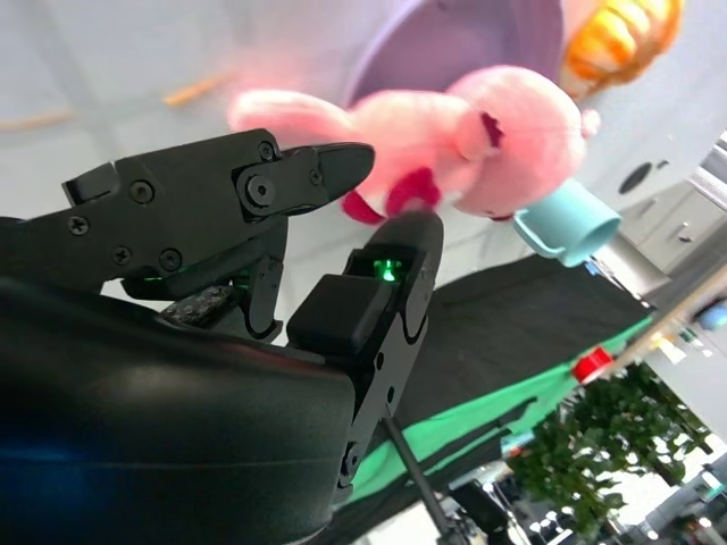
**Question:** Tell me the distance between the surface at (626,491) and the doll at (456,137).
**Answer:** ~400.0 cm

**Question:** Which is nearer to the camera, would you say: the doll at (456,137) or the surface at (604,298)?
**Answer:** the doll at (456,137)

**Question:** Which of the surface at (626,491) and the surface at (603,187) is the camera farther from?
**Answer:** the surface at (626,491)

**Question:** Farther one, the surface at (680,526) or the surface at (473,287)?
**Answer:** the surface at (680,526)

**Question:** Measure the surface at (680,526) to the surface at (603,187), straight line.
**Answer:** ~384.4 cm

